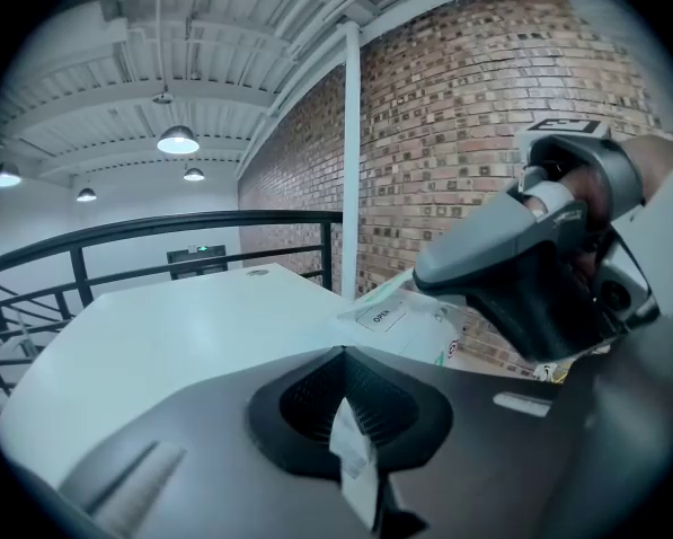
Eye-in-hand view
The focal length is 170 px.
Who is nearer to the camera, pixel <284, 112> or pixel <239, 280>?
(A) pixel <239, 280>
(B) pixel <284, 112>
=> A
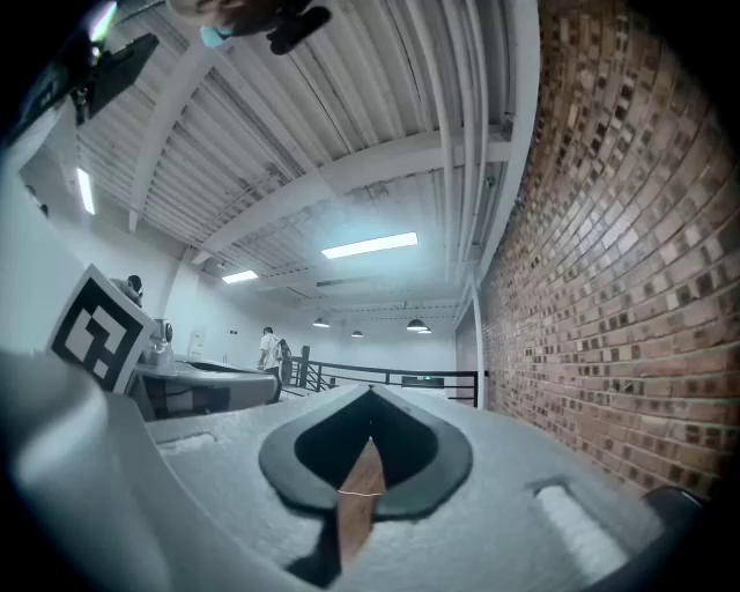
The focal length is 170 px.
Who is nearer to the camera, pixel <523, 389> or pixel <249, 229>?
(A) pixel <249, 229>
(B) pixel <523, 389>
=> B
